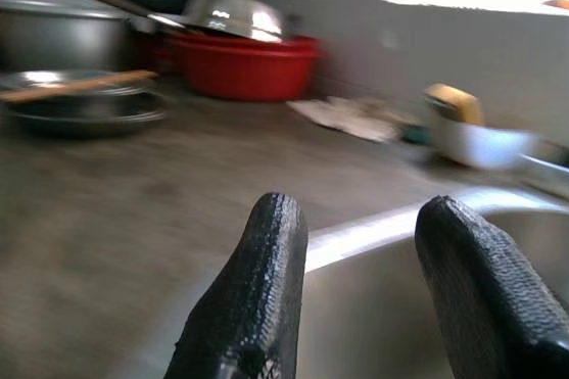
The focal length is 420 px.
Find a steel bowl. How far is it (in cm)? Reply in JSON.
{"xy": [237, 14], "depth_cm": 72.4}
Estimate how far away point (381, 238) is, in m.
0.313
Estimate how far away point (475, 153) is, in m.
0.473
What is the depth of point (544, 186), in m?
0.443
